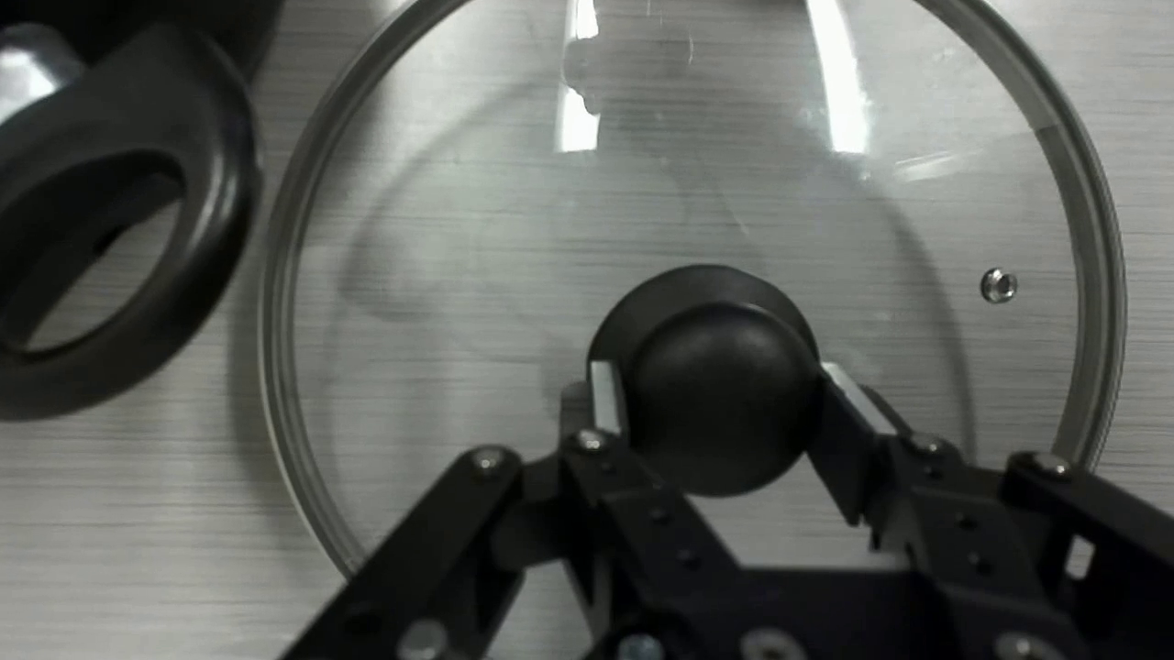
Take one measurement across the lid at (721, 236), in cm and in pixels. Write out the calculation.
Real size: about 24.0 cm
Edge pixels: (262, 302), (1104, 182)
Apparent size = sqrt((1104 - 262)^2 + (302 - 182)^2) = 851 px
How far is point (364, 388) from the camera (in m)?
0.223
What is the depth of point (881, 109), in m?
0.227
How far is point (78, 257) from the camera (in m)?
0.131
